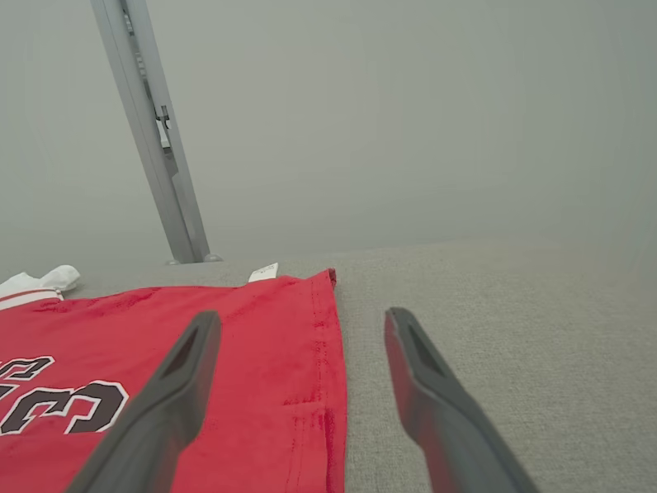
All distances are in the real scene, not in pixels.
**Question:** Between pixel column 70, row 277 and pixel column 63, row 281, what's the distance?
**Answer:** ~0.7 cm

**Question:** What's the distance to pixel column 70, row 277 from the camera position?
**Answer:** ~37.8 cm

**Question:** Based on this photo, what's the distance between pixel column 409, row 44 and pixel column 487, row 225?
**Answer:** ~30.2 cm

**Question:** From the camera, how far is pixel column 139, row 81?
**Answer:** ~60.1 cm

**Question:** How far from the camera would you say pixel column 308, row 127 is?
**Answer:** ~62.9 cm

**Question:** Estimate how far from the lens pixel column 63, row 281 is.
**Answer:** ~37.2 cm

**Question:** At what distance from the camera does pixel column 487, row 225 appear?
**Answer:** ~69.0 cm

